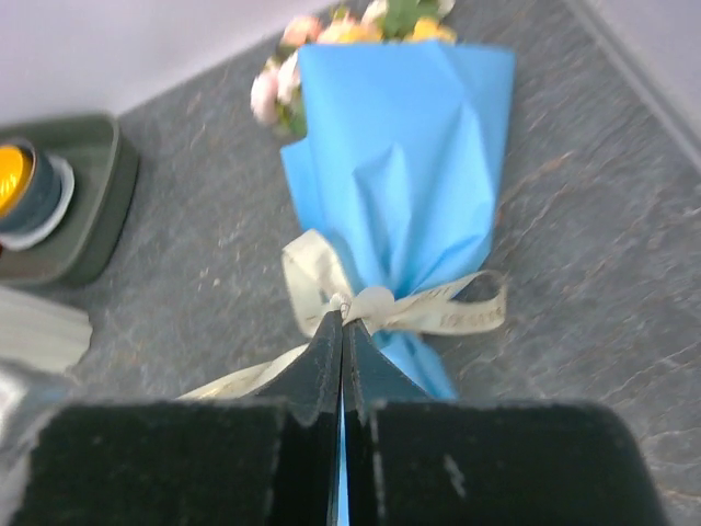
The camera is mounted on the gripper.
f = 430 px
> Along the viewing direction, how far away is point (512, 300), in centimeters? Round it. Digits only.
40
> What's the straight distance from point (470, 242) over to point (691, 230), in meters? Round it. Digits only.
0.20
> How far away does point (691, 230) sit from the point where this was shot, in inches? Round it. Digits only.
15
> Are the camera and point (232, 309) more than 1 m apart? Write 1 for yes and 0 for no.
0
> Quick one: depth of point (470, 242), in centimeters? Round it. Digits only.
35
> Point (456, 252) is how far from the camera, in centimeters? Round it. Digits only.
35
